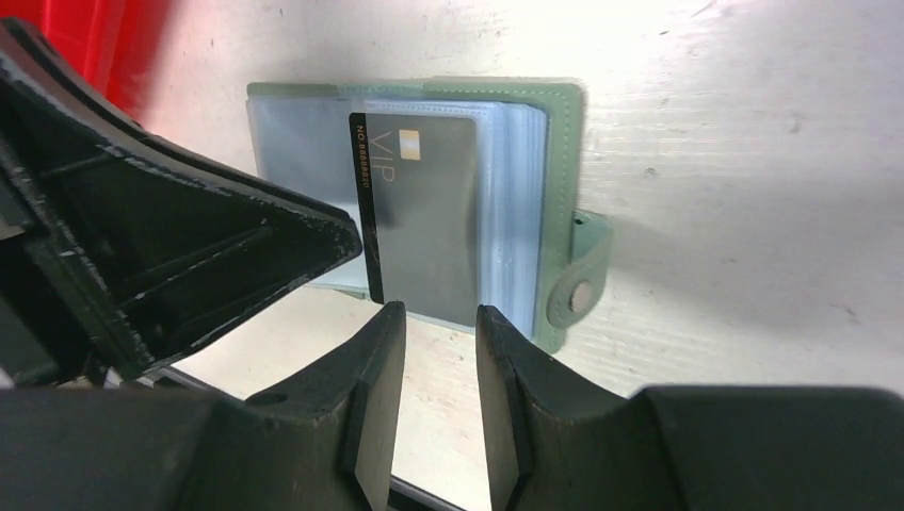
How far must the end effector move forward until its tips are level with the card holder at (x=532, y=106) in cm? Roughly is fine. Answer: 6 centimeters or so.
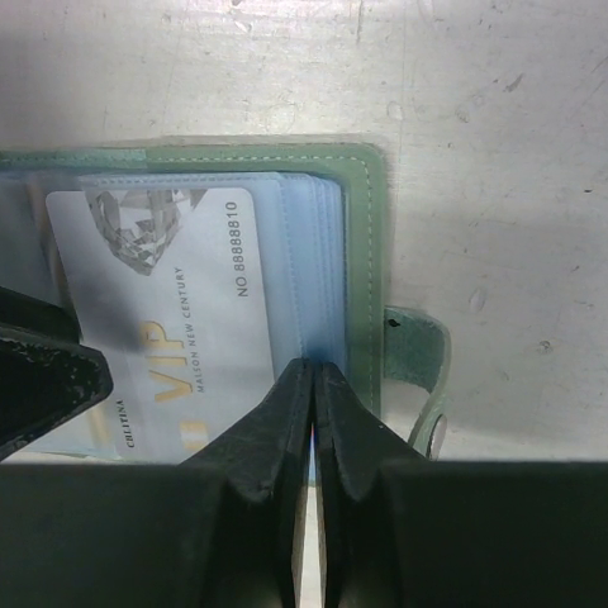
How far must the end effector move forward until its tips are level with the white credit card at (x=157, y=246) in cm? Roughly is fine. Answer: 2 centimeters or so.
